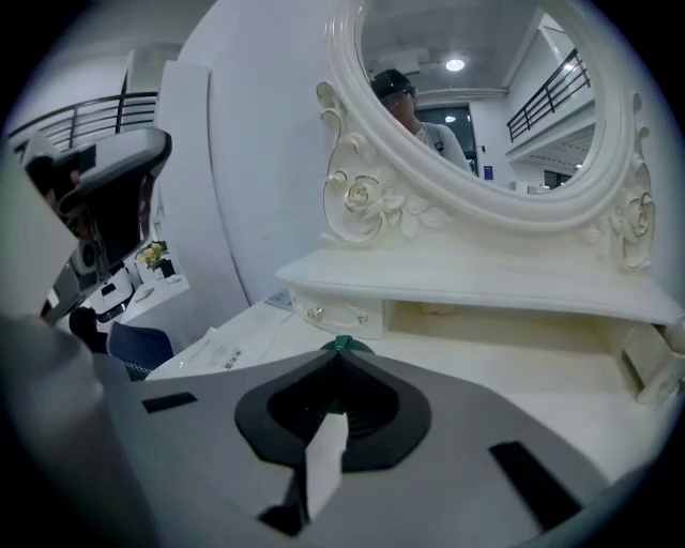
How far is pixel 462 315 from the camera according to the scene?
0.222 meters

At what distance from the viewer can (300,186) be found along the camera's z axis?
13.57 inches

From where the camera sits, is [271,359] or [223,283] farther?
[223,283]

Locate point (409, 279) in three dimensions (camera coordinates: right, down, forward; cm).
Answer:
(7.5, 1.3, 17.7)

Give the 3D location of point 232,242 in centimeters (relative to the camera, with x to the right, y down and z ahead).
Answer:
(-52.0, -12.2, 66.2)

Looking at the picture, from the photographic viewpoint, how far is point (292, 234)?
1.384 feet

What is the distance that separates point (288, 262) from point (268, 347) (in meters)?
0.299

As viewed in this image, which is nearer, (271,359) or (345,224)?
(271,359)

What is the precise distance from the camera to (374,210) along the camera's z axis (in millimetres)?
254

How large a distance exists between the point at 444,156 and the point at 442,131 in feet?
0.145

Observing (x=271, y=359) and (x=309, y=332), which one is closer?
(x=271, y=359)

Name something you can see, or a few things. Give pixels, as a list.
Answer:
- ceiling light (455, 65)

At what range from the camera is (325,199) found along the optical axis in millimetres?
294

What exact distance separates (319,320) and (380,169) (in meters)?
0.255

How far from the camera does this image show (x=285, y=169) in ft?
1.146

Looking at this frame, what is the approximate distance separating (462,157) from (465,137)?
0.035 m

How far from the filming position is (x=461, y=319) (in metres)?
0.214

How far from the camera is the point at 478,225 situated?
0.612 ft
